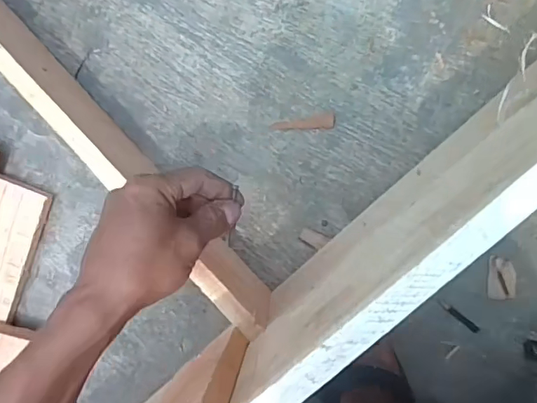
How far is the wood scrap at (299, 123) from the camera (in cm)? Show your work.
Endpoints: (270, 125), (335, 123)
True span ~ 7.3 cm
Apparent span = sqrt((335 - 270)**2 + (125 - 123)**2) = 65 px
Focal length ~ 480 px
Distance = focal length * true span / apparent span = 480 * 7.3 / 65 = 53.9 cm
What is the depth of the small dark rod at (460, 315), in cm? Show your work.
Endpoints: (437, 299), (478, 331)
True span ~ 6.1 cm
Apparent span = sqrt((478 - 437)**2 + (331 - 299)**2) = 52 px
Distance = focal length * true span / apparent span = 480 * 6.1 / 52 = 56.3 cm
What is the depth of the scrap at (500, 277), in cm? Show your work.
Endpoints: (502, 257), (499, 300)
True span ~ 4.9 cm
Apparent span = sqrt((502 - 499)**2 + (300 - 257)**2) = 43 px
Distance = focal length * true span / apparent span = 480 * 4.9 / 43 = 54.7 cm
